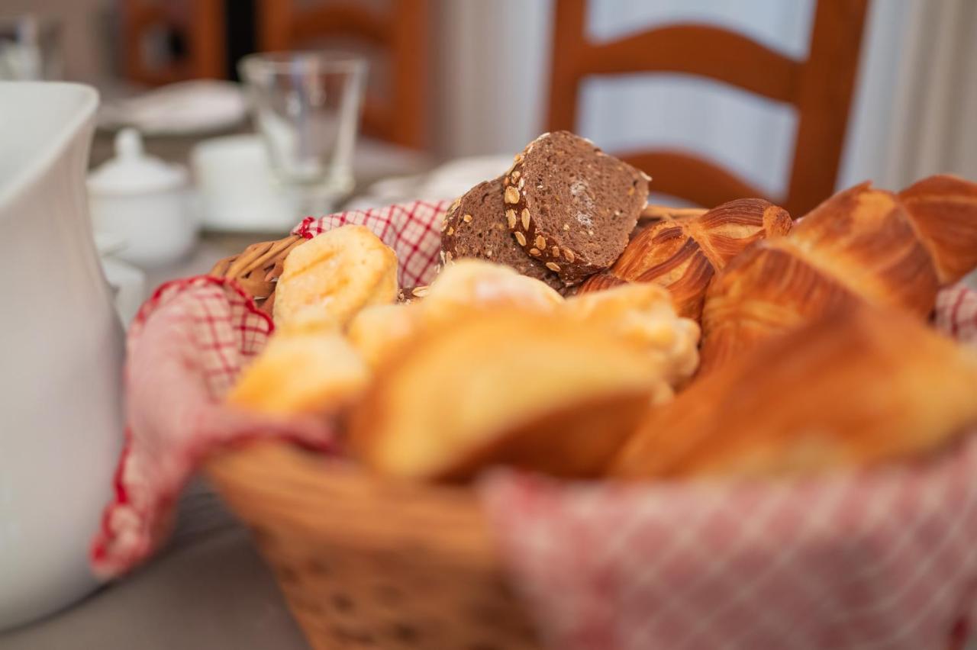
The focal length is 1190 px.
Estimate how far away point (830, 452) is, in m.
0.350
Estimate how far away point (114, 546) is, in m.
0.394
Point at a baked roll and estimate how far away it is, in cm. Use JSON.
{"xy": [504, 398], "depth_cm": 34.5}
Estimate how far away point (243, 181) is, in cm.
71.7
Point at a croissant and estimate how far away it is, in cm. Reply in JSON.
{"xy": [691, 250], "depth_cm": 49.1}
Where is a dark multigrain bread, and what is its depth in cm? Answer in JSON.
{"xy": [572, 205], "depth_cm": 53.4}
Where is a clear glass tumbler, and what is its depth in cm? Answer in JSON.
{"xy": [307, 121], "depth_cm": 74.9}
